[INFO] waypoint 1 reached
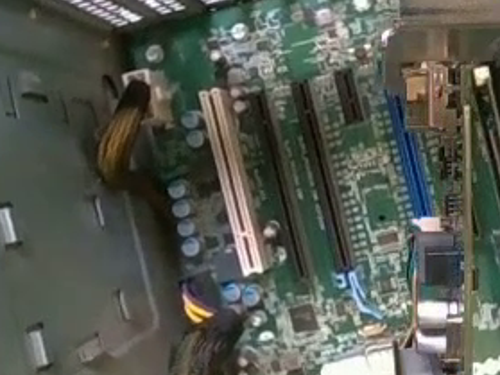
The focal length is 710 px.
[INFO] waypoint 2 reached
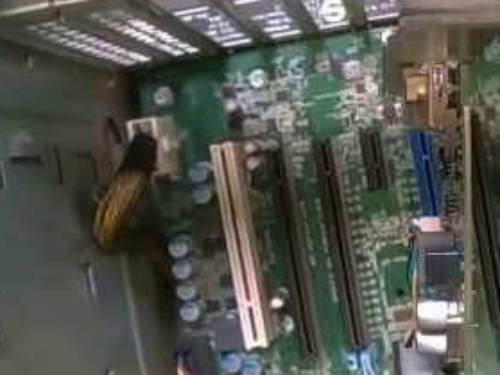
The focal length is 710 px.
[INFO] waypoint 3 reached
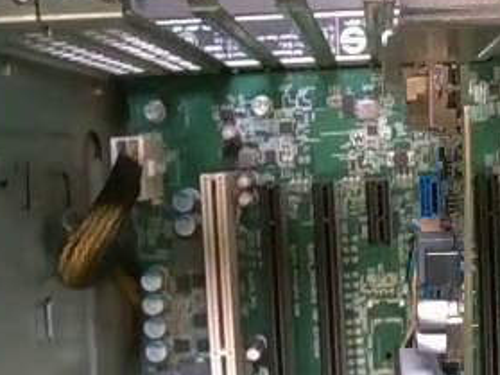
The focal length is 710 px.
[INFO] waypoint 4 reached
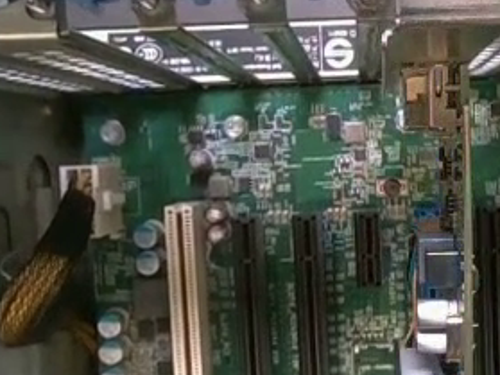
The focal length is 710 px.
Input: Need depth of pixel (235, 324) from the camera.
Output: 247 millimetres
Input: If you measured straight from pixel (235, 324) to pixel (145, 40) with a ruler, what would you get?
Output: 124 millimetres
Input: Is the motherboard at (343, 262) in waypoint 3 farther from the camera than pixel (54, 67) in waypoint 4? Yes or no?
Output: Yes
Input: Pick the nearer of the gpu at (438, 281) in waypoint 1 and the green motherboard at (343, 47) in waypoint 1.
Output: The gpu
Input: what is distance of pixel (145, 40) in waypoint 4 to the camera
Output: 151 millimetres
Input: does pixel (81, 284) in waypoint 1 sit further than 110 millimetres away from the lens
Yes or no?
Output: Yes
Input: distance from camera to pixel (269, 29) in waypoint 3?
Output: 197 millimetres
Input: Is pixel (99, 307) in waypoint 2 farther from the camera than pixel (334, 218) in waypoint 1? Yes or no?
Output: No
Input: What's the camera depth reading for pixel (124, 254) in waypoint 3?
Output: 281 millimetres
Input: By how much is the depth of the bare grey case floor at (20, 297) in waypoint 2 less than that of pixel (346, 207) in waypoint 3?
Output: 51 millimetres
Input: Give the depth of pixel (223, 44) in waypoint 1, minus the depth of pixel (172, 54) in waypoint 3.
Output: 107 millimetres
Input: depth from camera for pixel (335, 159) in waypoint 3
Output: 271 millimetres
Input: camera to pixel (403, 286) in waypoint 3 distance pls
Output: 267 millimetres
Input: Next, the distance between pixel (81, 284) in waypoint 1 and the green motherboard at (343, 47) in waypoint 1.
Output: 155 millimetres
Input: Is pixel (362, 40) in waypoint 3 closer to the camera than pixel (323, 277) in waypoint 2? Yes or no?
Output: Yes
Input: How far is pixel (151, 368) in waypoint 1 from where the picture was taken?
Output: 300 millimetres
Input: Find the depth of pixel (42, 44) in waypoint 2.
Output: 240 millimetres
